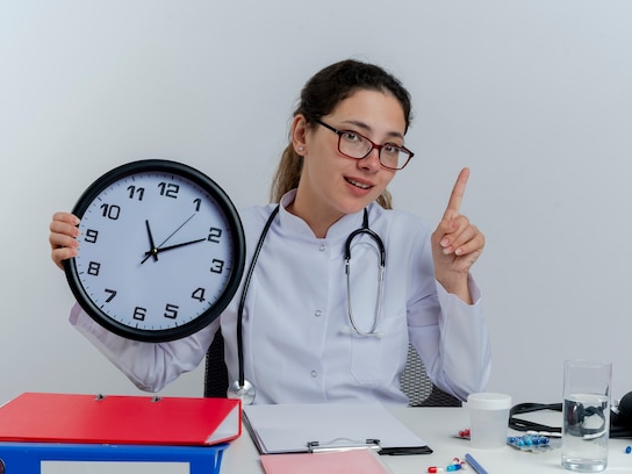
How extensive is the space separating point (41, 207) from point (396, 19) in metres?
1.33

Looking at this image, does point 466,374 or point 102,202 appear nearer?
point 102,202

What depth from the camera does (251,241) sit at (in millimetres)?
2099

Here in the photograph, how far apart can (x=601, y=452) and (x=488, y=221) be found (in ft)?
5.78

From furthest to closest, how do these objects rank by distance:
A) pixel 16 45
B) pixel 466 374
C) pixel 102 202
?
pixel 16 45
pixel 466 374
pixel 102 202

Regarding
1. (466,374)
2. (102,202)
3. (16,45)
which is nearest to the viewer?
(102,202)

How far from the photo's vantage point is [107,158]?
9.63 ft

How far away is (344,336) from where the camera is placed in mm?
2017

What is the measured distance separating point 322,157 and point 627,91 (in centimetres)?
155

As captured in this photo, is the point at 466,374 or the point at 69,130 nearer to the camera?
the point at 466,374

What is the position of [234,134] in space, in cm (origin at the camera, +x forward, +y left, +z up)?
(295, 27, 34)

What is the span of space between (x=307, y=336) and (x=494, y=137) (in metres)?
1.36

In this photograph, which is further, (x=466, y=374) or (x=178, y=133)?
(x=178, y=133)

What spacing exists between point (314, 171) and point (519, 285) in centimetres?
128

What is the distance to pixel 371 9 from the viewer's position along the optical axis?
3.05m

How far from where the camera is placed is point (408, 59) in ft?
9.98

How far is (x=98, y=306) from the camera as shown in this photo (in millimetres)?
1516

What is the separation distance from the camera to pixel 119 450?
3.83 ft

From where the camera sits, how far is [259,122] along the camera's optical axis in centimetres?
297

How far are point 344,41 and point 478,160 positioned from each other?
0.61 meters

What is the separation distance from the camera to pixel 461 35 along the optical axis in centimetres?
307

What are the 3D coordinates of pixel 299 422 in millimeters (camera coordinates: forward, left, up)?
(1570, 29, -322)

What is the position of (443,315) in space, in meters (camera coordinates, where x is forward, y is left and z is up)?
(1.97, -0.28, -0.17)
